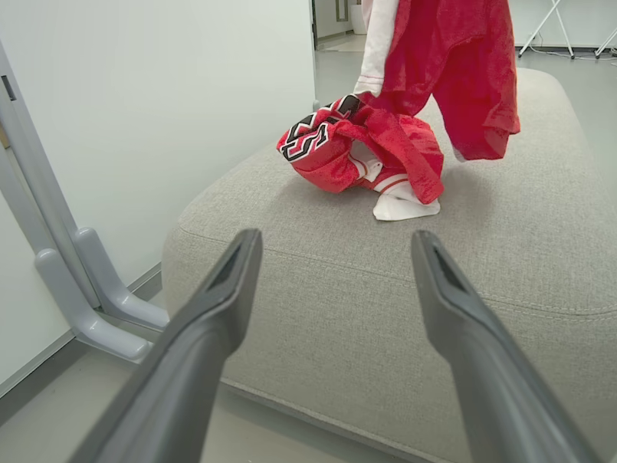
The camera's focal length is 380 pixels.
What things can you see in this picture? There are red and white garments on and above a grey upholstered seat, two gripper fingers, pale panels with grey feet, and some white legs in the background.
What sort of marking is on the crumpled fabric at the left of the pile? It has bold black lettering or shapes outlined in white on a red background.
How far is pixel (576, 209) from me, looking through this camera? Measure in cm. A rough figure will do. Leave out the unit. 39
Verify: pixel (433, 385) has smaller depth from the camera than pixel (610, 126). Yes.
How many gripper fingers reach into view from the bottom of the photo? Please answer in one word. Two
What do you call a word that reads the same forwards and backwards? A palindrome
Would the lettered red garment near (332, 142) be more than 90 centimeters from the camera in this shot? No.
